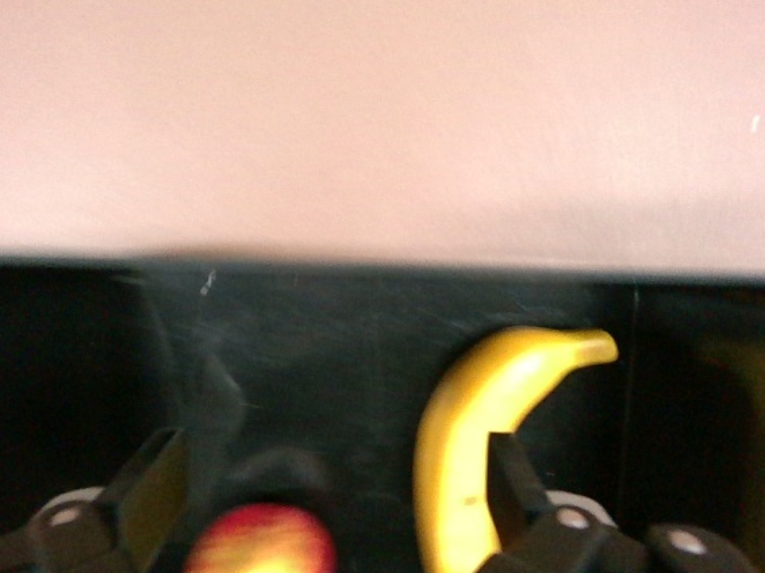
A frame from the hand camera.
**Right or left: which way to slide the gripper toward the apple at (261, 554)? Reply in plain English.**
To line up with the apple at (261, 554), the gripper must shift left.

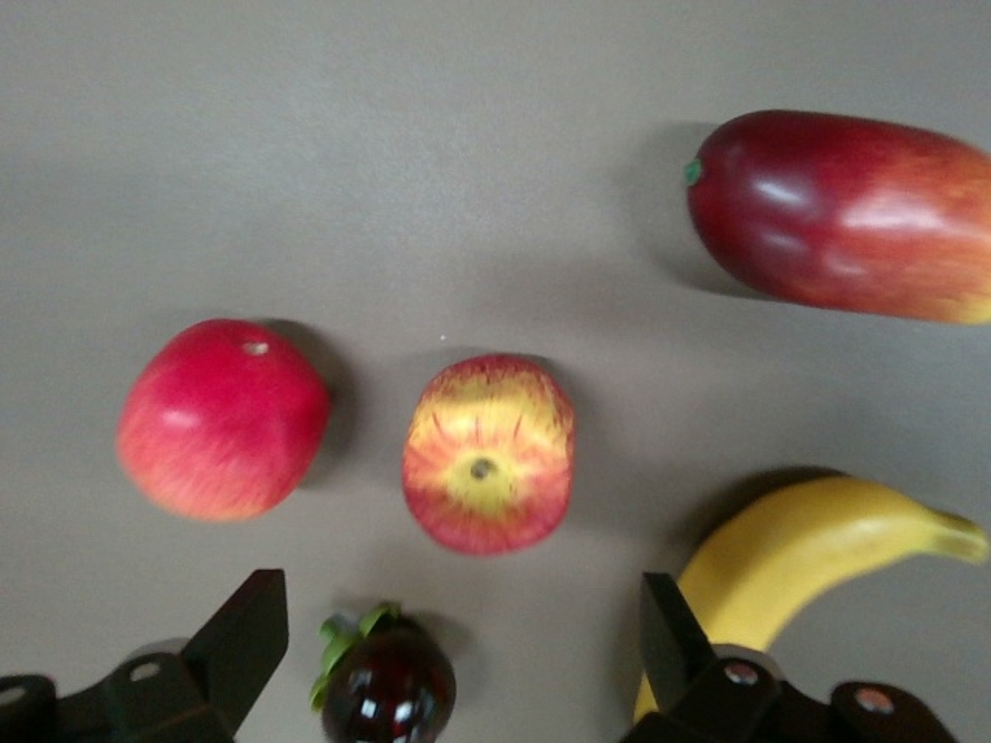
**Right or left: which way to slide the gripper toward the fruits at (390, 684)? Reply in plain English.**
To line up with the fruits at (390, 684), the gripper must shift left.

